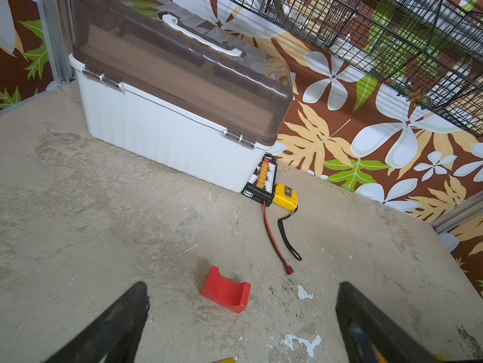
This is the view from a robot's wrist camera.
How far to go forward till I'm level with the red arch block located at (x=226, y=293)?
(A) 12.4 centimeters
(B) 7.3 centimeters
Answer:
(A)
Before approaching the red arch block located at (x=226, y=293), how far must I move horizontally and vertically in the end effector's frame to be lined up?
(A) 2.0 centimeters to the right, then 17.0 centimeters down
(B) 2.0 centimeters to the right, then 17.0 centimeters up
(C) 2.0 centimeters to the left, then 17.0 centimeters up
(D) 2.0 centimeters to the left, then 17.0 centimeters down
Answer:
(D)
